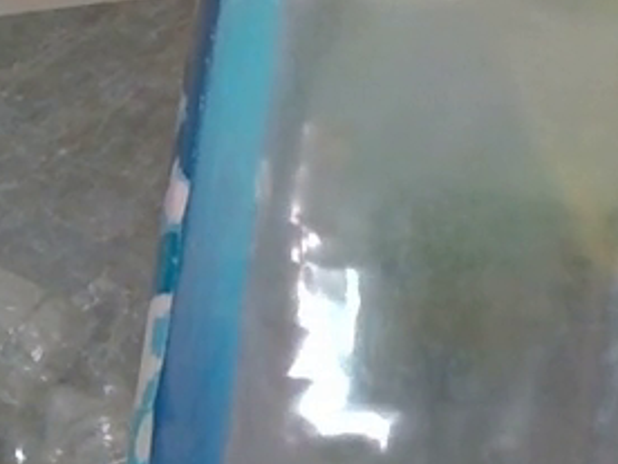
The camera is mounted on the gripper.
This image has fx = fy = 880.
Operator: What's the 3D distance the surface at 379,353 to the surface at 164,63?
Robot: 0.562 m
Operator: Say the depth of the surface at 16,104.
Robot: 0.526 m
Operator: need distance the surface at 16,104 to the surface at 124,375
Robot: 0.191 m
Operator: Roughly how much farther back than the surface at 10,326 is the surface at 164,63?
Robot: 0.245 m
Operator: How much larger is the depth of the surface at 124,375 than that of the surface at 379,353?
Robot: 0.364 m
